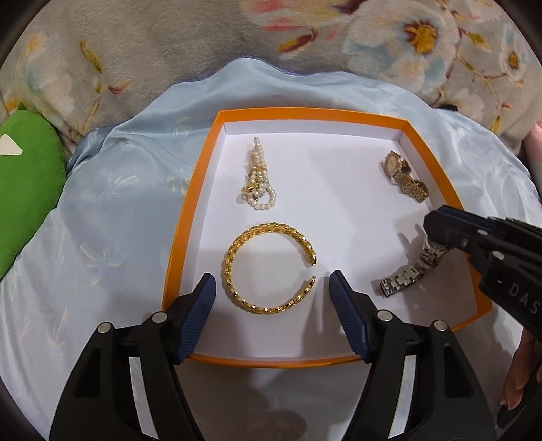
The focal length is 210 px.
Of the orange tray near (188,204) and the gold watch near (404,176), the one nearer the lens is the orange tray.
The blue cloth near (102,237) has a depth from the camera of 14.1 cm.
The camera's distance to the grey floral blanket near (271,40) comes out to 19.3 cm.
The spot at (361,190) has a depth from the camera of 15.9 cm.
From the camera's viewpoint, the closer of the spot at (185,63) and the spot at (232,377) is the spot at (232,377).
A string stretched from the spot at (262,107) to the blue cloth near (102,237) would measure 20.5 cm.
The spot at (284,111) appears at a camera distance of 18.2 cm.
Depth-wise, of the spot at (264,304) and the spot at (262,107), the nearer is the spot at (264,304).
